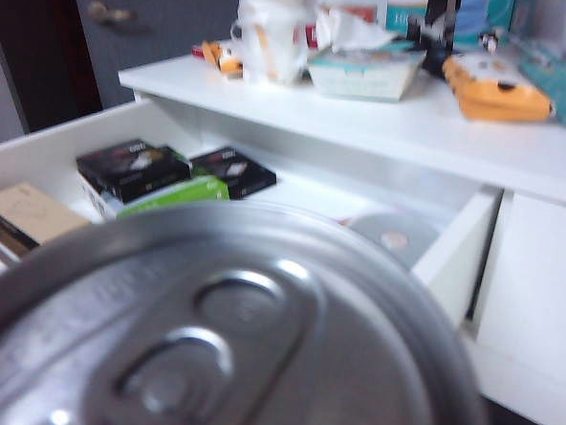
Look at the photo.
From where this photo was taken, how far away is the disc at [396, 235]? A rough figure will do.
55 cm
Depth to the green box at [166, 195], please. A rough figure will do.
56 cm
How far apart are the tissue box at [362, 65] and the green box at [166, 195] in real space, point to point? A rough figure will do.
29 cm
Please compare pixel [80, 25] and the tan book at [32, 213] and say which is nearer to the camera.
the tan book at [32, 213]
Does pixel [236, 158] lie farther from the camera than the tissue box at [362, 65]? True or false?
true
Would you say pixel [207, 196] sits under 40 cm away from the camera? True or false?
false
